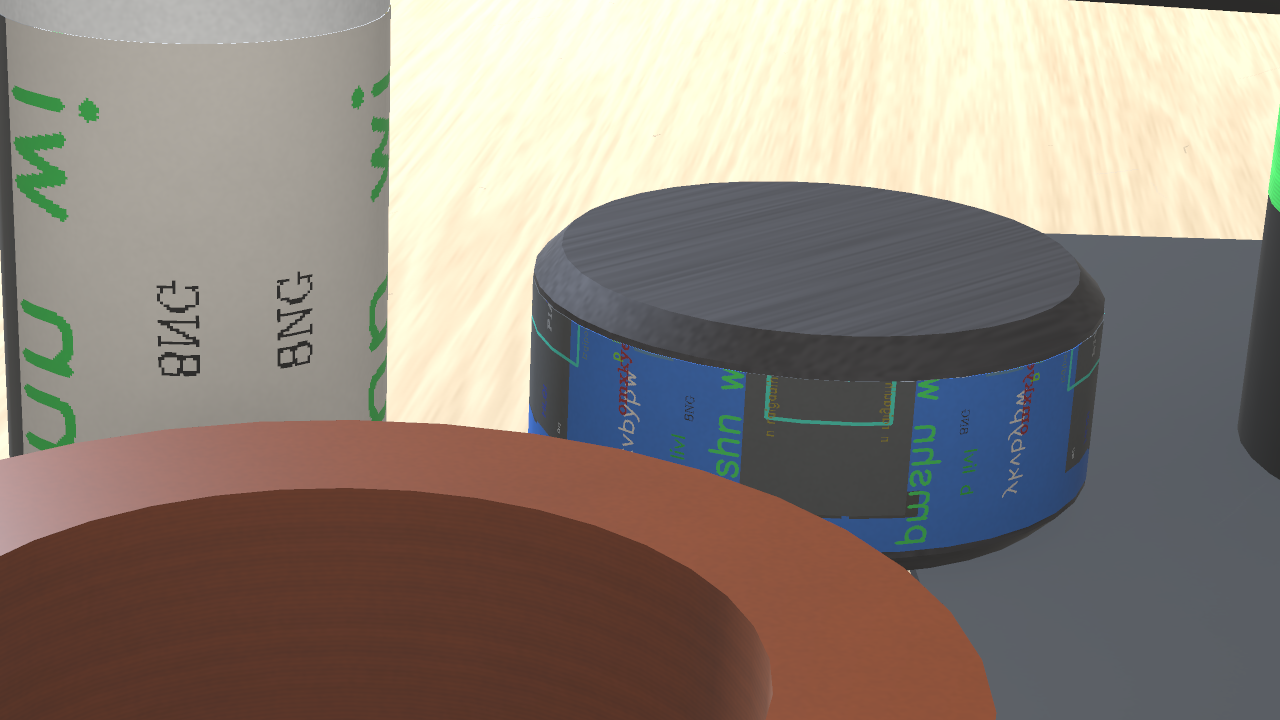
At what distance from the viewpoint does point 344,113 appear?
27.9cm

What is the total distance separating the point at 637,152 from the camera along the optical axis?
0.57 metres

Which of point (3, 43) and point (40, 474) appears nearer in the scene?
point (40, 474)

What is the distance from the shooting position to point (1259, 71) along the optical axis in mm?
675

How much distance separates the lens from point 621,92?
0.62 metres

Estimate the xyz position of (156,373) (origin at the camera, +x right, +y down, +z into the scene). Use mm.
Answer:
(-54, 2, 279)

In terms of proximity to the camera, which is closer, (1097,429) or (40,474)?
(40,474)

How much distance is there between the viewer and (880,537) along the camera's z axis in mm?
343

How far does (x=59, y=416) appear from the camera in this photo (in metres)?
0.28

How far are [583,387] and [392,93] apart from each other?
269 millimetres

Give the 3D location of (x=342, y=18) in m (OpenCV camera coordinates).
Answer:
(-0.033, -0.038, 0.275)

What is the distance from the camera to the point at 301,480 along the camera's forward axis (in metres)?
0.25

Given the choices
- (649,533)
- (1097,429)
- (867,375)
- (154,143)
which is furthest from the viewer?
(1097,429)

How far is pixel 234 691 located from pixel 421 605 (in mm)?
21

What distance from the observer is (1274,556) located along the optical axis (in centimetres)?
36.1

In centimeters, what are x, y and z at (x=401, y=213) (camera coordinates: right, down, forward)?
(-4.9, -3.0, 51.3)

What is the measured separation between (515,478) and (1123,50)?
0.47m

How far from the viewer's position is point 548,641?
25.3cm

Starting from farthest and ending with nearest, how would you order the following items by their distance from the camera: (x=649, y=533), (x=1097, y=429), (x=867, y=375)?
(x=1097, y=429) → (x=867, y=375) → (x=649, y=533)

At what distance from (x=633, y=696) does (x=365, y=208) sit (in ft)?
0.23

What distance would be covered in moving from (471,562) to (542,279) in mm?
116

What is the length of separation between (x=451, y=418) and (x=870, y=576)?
0.576 ft
